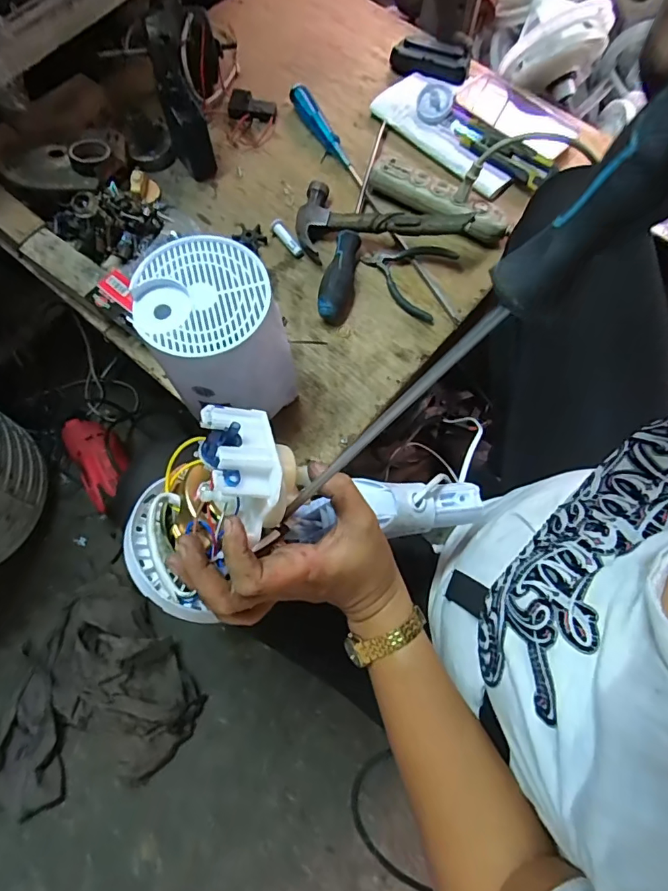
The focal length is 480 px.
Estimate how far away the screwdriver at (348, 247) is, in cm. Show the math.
Edges: (380, 126), (343, 324)
Physical size across the view ≈ 24.4 cm
Size in pixels = √((380 - 343)² + (324 - 126)²) = 201 px
Depth = focal length · physical size / size in pixels = 480 · 24.4 / 201 = 58.3 cm
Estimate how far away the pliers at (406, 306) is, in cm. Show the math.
Edges: (361, 259), (459, 259)
Physical size across the view ≈ 11.5 cm
Size in pixels = 459 - 361 = 98 px
Depth = focal length · physical size / size in pixels = 480 · 11.5 / 98 = 56.3 cm
